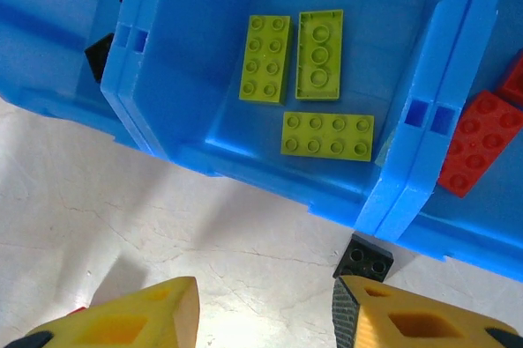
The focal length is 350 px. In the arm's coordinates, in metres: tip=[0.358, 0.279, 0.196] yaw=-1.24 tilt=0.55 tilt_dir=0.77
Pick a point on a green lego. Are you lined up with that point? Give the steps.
Green lego: at (339, 136)
Where the gripper would land: (325, 218)
Offset right in the image ~ 0.013 m
Offset up in the image ~ 0.060 m
Image right, in the arm's axes = (cos(yaw), sin(yaw)) = (cos(-1.24), sin(-1.24)) = (0.325, -0.946)
Image up, in the arm's axes = (-sin(yaw), cos(yaw)) = (0.946, 0.325)
Move = offset right * image right + offset up * image up = 0.013 * (0.325, -0.946) + 0.060 * (0.946, 0.325) = (0.061, 0.007) m
Goal = tip + move = (0.358, 0.279) + (0.061, 0.007) = (0.419, 0.286) m
Distance to move = sqrt(0.061**2 + 0.007**2) = 0.061 m
Lined up (within 0.02 m)? 0.061 >= 0.02, so no
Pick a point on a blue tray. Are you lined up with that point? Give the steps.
Blue tray: at (170, 84)
Where the gripper would land: (325, 218)
Offset right in the image ~ -0.083 m
Offset up in the image ~ 0.090 m
Image right, in the arm's axes = (cos(yaw), sin(yaw)) = (cos(-1.24), sin(-1.24)) = (0.325, -0.946)
Image up, in the arm's axes = (-sin(yaw), cos(yaw)) = (0.946, 0.325)
Move = offset right * image right + offset up * image up = -0.083 * (0.325, -0.946) + 0.090 * (0.946, 0.325) = (0.058, 0.108) m
Goal = tip + move = (0.358, 0.279) + (0.058, 0.108) = (0.416, 0.387) m
Distance to move = sqrt(0.058**2 + 0.108**2) = 0.123 m
Lined up (within 0.02 m)? 0.123 >= 0.02, so no
